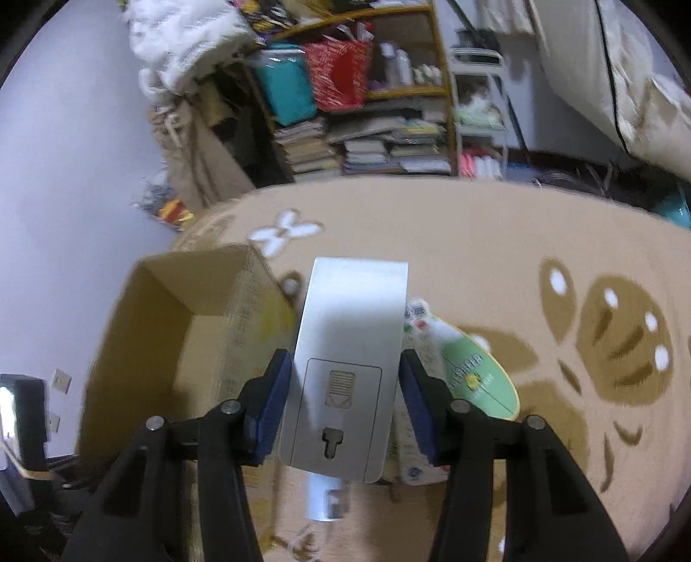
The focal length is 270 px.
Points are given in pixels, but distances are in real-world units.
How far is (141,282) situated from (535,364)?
1.216ft

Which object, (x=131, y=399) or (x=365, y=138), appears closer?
(x=131, y=399)

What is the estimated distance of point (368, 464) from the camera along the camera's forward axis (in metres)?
0.089

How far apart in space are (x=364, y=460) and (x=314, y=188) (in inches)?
15.72

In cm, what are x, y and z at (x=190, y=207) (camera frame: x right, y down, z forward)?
(-65.0, -33.8, 95.6)

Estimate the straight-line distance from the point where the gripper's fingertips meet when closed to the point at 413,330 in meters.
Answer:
0.090

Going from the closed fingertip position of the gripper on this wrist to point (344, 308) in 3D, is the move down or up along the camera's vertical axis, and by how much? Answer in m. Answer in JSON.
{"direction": "up", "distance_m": 0.028}

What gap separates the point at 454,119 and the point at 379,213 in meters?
0.702

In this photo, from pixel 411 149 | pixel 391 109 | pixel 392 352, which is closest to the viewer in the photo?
pixel 392 352

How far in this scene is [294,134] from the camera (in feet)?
2.873

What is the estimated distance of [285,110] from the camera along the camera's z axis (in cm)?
78.0

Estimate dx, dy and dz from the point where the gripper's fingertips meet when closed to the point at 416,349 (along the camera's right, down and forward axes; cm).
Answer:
(5.3, 1.0, 6.4)

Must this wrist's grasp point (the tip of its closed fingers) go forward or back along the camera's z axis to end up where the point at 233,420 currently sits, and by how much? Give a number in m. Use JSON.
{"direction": "back", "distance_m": 0.064}

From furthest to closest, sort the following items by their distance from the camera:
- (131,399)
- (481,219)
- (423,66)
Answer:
1. (423,66)
2. (481,219)
3. (131,399)

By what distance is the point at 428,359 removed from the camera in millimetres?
186

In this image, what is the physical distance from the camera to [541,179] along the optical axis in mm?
844

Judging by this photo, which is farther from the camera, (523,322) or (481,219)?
(481,219)

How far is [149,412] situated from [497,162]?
3.904ft

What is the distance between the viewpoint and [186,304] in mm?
267

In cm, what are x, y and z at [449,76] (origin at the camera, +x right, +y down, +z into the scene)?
(33.2, -66.6, 59.8)

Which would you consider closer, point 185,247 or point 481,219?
point 481,219

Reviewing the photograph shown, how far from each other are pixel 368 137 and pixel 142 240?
1064 mm

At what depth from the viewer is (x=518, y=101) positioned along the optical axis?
0.755m

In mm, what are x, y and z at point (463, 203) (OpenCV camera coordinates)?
(154, -108, 310)

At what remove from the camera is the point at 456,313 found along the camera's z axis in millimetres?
226

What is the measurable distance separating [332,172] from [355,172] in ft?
0.307

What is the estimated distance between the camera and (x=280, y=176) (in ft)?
3.611
